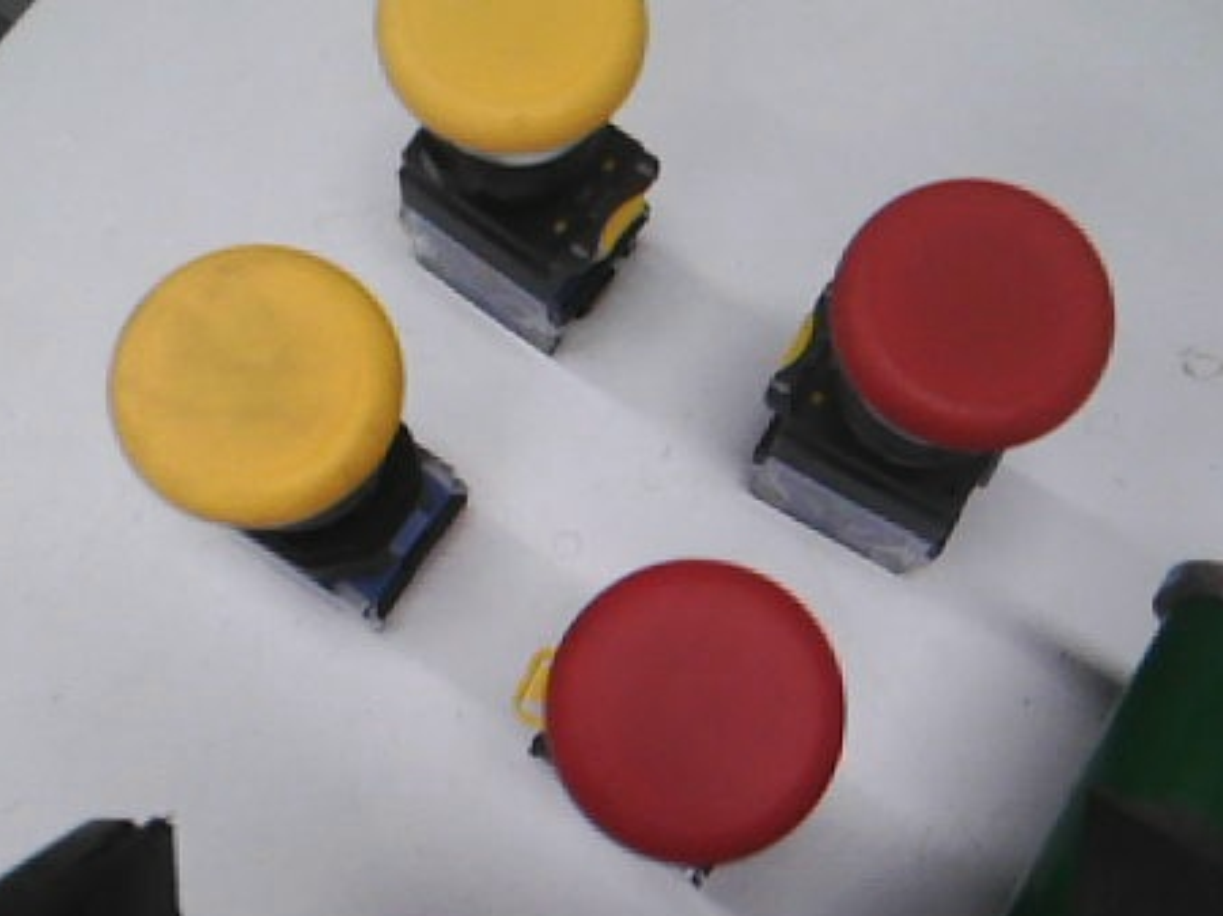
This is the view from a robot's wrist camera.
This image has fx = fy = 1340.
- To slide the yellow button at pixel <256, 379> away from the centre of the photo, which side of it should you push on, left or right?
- right
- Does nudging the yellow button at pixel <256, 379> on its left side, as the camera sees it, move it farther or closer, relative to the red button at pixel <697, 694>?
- closer
